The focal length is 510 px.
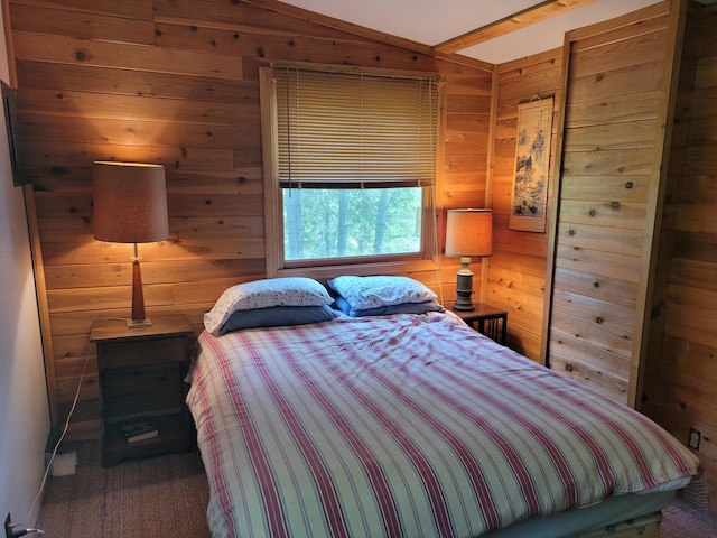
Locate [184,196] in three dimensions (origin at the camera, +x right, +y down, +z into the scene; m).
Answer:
(-0.99, -0.41, 2.91)

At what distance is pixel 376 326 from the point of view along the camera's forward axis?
2.80 metres

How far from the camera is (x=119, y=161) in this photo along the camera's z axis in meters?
2.77

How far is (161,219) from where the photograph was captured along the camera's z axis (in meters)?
2.60

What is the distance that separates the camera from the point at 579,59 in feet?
8.91

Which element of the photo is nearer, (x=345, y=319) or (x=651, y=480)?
(x=651, y=480)

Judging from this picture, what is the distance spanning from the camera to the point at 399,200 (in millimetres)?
3473

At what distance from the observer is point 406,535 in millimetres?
1365

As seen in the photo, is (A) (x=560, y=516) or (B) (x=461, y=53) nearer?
(A) (x=560, y=516)

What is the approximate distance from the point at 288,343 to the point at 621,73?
6.86ft

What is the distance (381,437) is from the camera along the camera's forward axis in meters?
1.62

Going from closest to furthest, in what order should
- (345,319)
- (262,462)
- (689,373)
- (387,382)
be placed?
(262,462) → (387,382) → (689,373) → (345,319)

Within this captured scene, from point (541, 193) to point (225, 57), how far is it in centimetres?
202

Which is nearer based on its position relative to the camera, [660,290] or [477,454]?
[477,454]

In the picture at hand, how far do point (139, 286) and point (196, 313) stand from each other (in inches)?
16.6

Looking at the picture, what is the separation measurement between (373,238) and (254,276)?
832 millimetres

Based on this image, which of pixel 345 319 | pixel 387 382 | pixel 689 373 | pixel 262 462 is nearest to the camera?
pixel 262 462

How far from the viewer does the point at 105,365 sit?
2551 mm

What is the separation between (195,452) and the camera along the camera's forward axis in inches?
109

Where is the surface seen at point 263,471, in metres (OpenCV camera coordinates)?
(-0.27, 0.57, 1.45)

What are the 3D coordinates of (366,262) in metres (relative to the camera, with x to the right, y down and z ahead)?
(0.06, -0.04, 3.40)

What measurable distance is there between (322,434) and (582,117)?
216 cm

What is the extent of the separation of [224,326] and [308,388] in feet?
2.93
